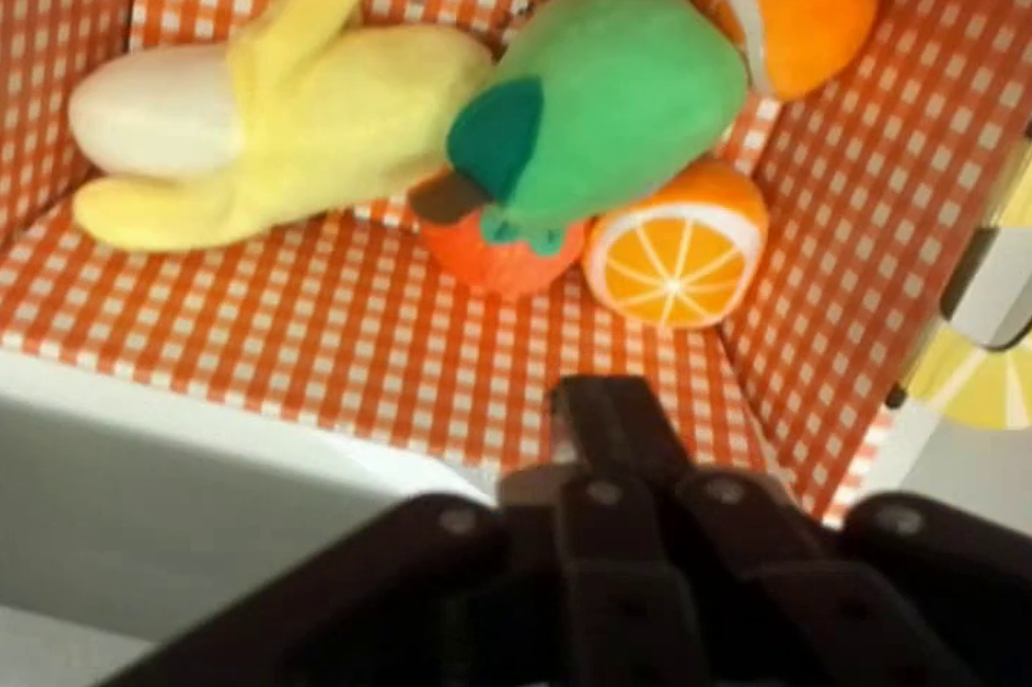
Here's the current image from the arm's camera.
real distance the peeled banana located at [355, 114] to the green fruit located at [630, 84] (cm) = 7.8
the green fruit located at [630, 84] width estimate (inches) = 3.0
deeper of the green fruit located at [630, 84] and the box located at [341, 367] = box
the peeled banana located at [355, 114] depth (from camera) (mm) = 305
